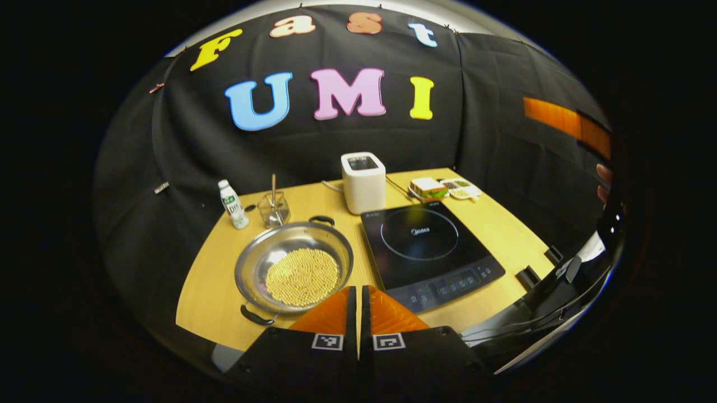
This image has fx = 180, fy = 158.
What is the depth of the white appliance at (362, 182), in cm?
54.0
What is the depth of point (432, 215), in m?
0.466
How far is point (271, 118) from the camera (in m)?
0.694
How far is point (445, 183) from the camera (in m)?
0.696
